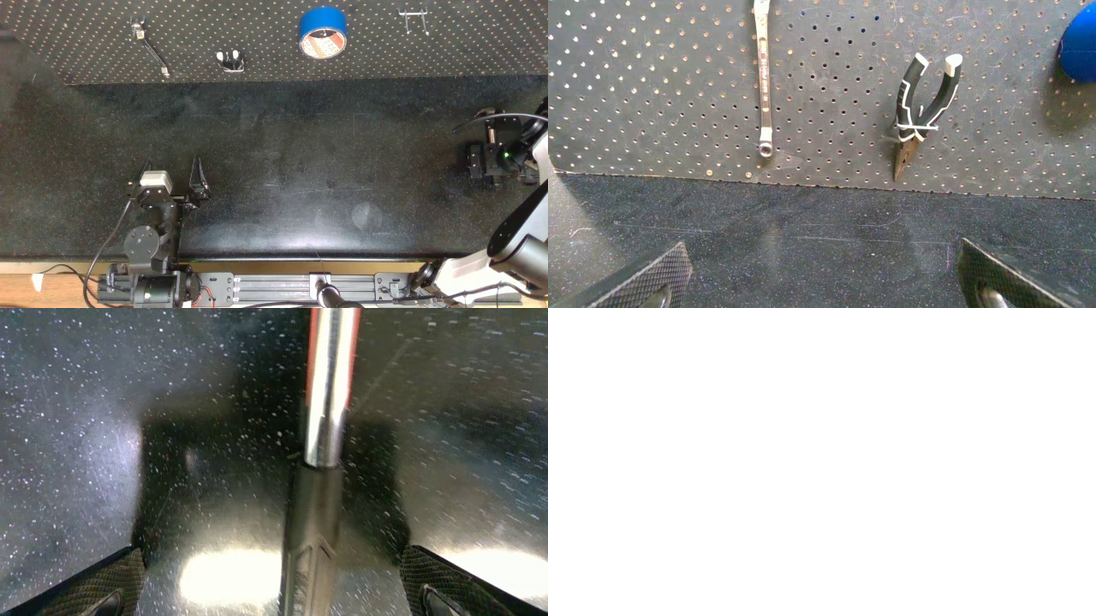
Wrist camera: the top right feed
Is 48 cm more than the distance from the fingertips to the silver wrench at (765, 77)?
yes
